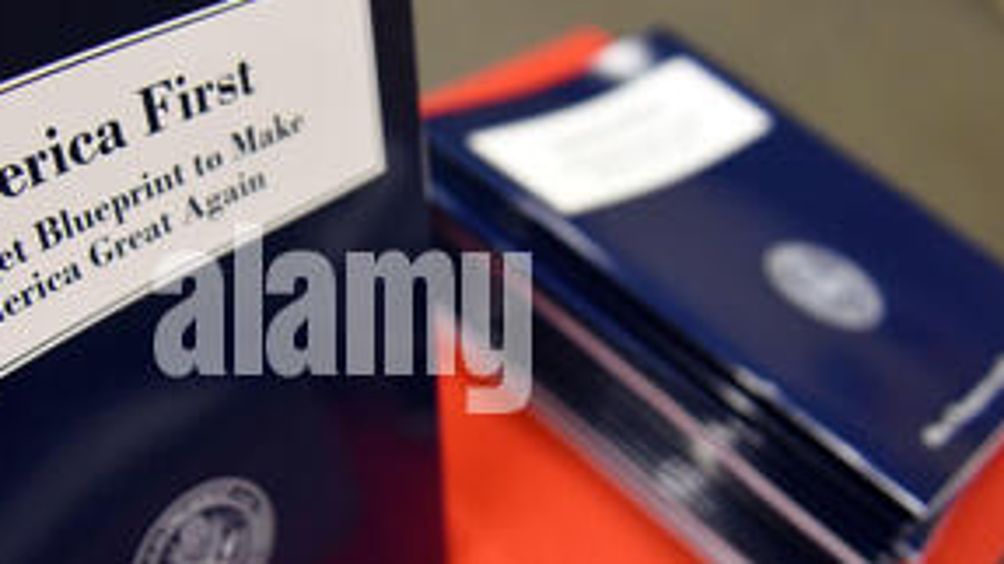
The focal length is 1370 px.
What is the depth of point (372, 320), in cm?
32.5
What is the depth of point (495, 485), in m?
0.417
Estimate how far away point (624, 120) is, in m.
0.430
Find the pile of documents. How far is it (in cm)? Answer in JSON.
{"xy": [743, 320], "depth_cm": 37.3}
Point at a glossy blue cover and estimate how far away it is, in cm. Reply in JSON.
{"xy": [781, 341], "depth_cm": 36.9}
